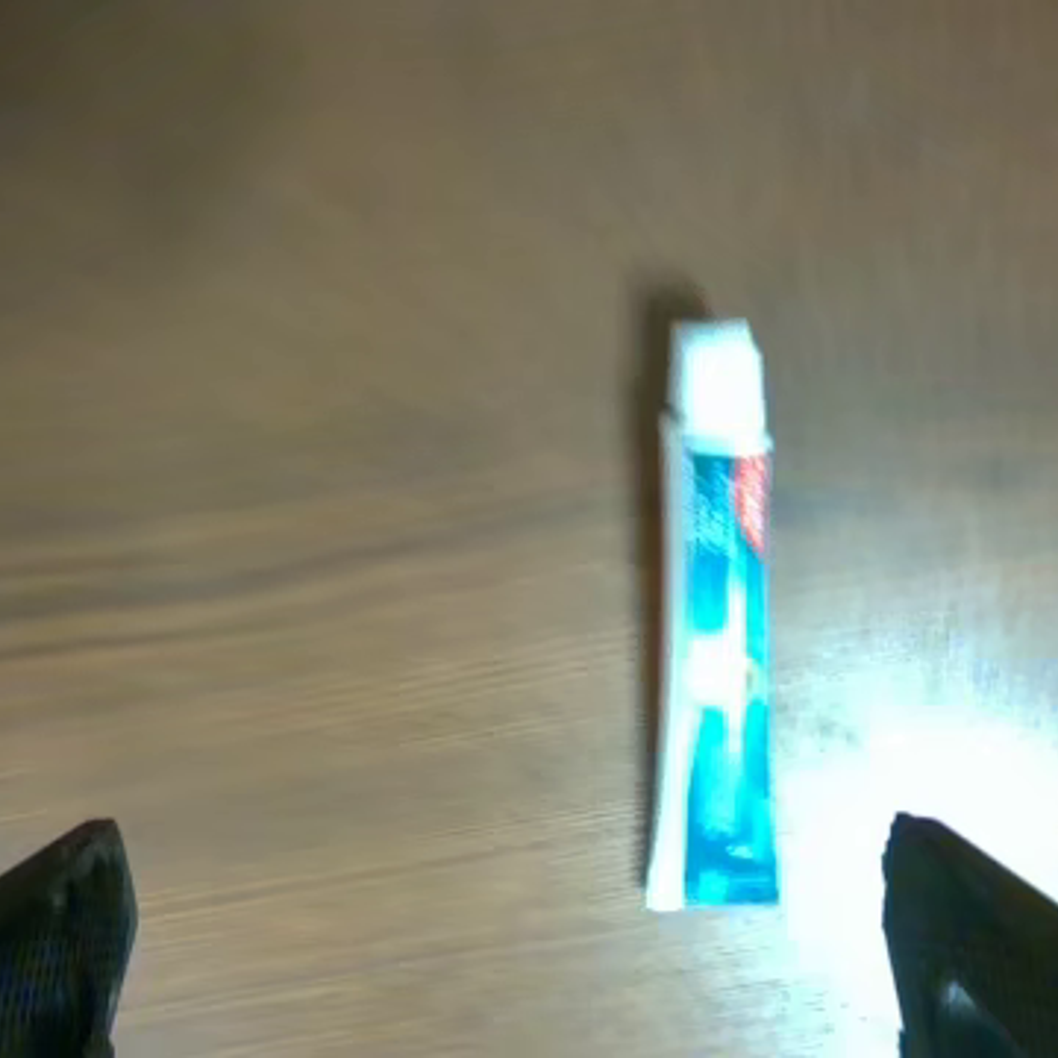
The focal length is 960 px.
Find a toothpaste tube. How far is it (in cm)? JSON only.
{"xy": [712, 839], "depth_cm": 23.1}
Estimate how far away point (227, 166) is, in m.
0.21
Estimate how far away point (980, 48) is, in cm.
21.1
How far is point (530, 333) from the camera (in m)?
0.22
